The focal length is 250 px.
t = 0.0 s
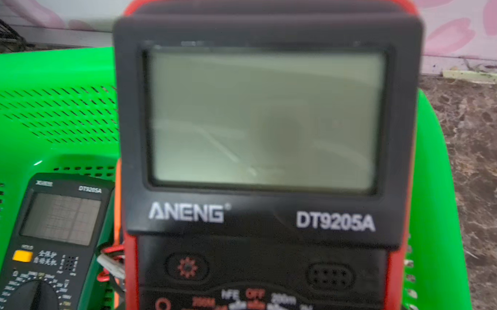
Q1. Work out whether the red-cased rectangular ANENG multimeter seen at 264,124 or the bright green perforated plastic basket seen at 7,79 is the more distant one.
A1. the bright green perforated plastic basket

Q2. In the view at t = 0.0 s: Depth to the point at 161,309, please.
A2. approximately 6.0 cm

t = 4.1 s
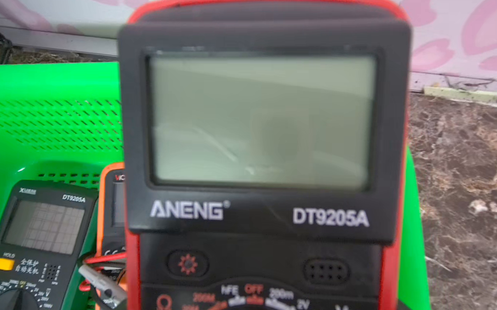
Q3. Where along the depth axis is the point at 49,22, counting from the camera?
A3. approximately 30.5 cm

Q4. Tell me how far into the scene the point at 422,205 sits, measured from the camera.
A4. approximately 21.7 cm

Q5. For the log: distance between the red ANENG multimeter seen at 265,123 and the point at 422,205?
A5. approximately 22.4 cm

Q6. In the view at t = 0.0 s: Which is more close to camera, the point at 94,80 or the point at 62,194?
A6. the point at 94,80

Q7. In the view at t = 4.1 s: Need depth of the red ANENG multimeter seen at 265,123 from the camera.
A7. approximately 6.6 cm

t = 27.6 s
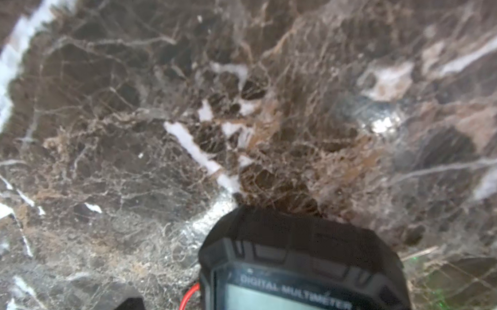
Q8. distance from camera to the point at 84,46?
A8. approximately 9.3 cm

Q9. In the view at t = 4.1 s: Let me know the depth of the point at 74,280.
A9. approximately 19.4 cm

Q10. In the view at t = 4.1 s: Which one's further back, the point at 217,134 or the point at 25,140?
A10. the point at 25,140

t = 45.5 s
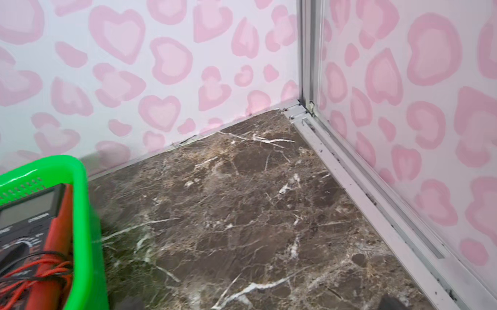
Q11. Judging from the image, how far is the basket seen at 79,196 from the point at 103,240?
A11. approximately 10.5 cm

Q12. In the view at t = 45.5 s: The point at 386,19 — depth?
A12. approximately 31.7 cm

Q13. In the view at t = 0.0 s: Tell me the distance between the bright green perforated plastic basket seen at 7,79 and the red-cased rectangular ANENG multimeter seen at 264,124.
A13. approximately 20.4 cm

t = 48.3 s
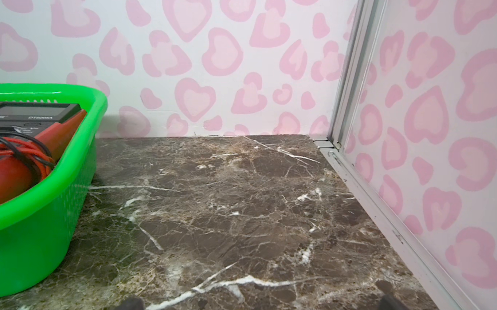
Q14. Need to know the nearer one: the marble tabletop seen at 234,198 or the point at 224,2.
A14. the marble tabletop seen at 234,198

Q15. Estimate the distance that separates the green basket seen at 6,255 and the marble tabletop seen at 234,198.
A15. approximately 20.9 cm

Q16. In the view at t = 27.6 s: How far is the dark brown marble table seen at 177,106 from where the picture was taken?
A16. approximately 9.6 cm

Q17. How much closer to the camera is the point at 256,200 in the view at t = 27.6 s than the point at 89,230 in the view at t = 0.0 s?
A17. 9.5 cm

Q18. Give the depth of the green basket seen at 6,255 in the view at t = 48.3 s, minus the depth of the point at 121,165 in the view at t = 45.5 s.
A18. -32.5 cm

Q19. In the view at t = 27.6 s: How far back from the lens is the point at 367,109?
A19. approximately 8.6 cm

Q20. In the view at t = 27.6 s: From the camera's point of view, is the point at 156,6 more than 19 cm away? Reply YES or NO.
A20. NO

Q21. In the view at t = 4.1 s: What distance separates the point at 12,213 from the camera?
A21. approximately 21.4 cm

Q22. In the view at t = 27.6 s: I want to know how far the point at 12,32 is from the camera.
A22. approximately 9.5 cm

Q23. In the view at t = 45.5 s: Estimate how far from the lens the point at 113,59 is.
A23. approximately 40.0 cm

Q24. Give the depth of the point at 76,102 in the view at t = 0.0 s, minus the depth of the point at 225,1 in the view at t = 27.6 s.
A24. 10.8 cm

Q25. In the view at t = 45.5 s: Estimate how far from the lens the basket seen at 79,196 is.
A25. approximately 29.2 cm

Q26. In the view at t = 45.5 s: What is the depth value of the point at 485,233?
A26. approximately 26.7 cm

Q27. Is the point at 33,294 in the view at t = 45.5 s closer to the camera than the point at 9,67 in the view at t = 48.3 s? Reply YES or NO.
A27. YES

